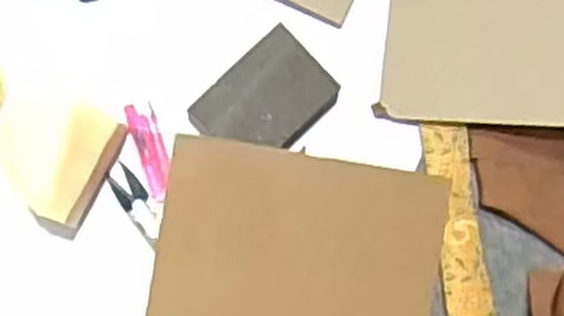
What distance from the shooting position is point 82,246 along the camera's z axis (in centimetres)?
61.4

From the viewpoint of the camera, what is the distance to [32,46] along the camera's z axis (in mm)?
618

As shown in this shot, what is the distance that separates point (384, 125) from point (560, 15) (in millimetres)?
150

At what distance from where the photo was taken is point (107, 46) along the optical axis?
628 millimetres

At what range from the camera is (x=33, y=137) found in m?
0.610

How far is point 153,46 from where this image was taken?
0.634 meters

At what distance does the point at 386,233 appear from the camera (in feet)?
2.013

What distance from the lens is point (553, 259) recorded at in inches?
24.86

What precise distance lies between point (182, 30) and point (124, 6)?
0.155 feet

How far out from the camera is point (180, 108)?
0.628 m

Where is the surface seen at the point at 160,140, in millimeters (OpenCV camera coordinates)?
(-91, -13, 622)

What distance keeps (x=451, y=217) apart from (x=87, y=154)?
0.882 feet

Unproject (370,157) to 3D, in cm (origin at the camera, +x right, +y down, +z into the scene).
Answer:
(6.6, 0.0, 63.2)

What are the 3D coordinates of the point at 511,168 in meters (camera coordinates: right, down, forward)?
(0.170, 0.008, 0.629)

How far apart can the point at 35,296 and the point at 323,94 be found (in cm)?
26.0

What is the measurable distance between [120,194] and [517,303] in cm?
30.7

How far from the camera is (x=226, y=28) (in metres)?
0.643

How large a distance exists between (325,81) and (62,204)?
0.688ft
